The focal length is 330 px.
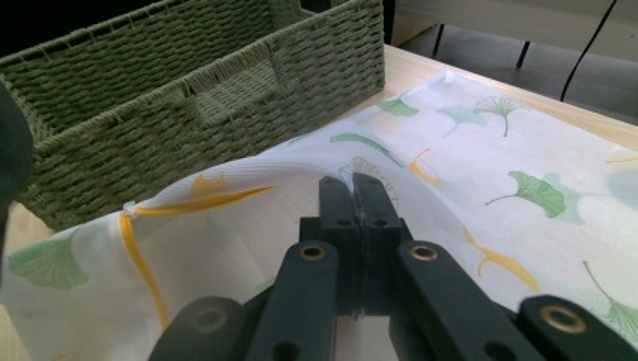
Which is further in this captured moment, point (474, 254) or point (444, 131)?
point (444, 131)

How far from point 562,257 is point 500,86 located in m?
0.230

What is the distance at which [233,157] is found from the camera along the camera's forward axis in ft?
1.089

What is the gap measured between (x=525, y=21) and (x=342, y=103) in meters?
1.244

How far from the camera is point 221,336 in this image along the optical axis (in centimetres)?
5.1

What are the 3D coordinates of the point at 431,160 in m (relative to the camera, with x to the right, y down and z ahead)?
(0.112, -0.020, 0.326)

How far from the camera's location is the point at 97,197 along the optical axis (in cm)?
27.0

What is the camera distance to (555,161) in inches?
11.76

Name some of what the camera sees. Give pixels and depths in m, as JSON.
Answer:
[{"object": "leaf-print bag", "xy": [480, 172], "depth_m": 0.305}]

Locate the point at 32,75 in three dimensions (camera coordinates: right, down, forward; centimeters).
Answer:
(-35.5, -12.9, 40.3)

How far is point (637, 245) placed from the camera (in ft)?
0.770

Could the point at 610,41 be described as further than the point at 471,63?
No

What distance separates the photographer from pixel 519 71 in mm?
1553

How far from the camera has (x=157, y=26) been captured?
46.1 cm

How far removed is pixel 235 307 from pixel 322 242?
0.025m

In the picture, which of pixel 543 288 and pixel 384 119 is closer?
pixel 543 288

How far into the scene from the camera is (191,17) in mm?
484

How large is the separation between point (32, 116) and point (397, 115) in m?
0.434
